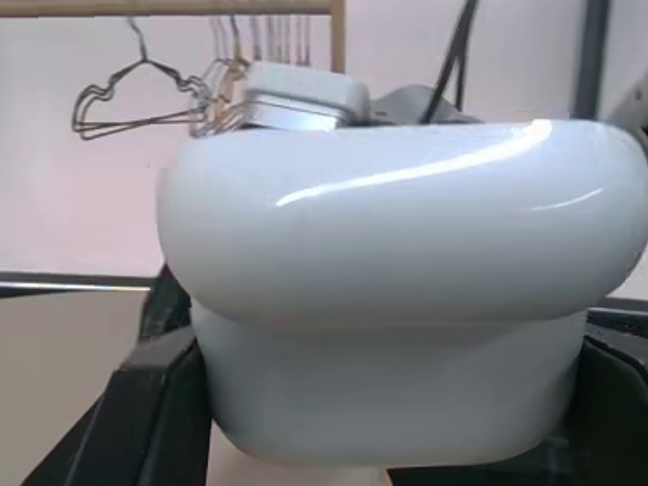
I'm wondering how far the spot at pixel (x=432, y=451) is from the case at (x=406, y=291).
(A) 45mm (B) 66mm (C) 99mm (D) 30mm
(D)

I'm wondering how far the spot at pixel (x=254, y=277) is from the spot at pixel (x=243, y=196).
9mm.

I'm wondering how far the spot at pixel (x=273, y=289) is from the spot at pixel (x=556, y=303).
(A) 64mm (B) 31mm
(B)

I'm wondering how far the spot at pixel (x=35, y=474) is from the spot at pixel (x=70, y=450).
4mm.

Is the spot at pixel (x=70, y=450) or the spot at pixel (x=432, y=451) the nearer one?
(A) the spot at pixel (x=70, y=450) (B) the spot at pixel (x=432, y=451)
(A)

